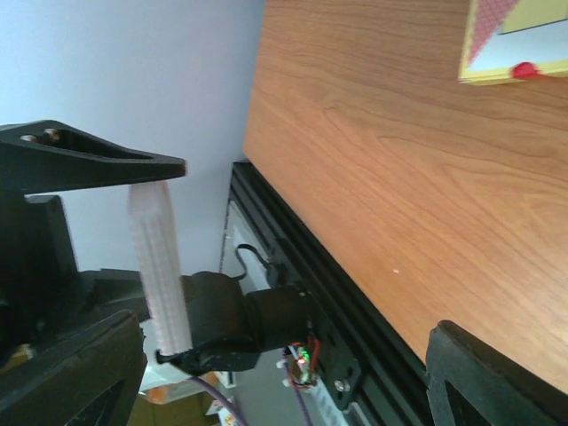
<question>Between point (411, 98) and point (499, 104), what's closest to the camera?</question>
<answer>point (499, 104)</answer>
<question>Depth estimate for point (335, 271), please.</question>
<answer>35.7 cm</answer>
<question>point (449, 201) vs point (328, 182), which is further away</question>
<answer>point (328, 182)</answer>
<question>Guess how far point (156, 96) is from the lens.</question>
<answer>49.5 cm</answer>
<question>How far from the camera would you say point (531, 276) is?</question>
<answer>17.5 cm</answer>
